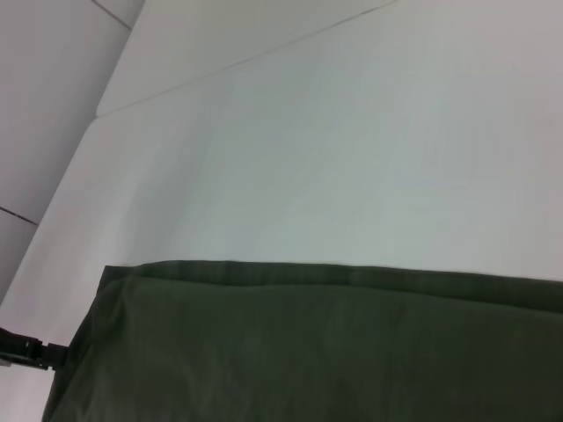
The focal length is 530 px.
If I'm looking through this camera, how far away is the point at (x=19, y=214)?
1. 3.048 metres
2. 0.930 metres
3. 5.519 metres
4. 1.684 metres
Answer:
2.
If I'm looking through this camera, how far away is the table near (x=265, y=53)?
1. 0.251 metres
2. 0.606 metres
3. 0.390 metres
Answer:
2.
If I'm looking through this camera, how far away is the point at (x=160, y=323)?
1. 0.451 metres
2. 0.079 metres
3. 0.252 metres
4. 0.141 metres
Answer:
1.
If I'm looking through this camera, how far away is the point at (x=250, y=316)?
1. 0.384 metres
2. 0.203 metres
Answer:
1.
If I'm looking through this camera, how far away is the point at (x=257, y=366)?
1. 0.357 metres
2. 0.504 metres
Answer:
1.
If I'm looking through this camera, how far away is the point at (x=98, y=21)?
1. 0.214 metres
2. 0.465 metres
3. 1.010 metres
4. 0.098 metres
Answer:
3.
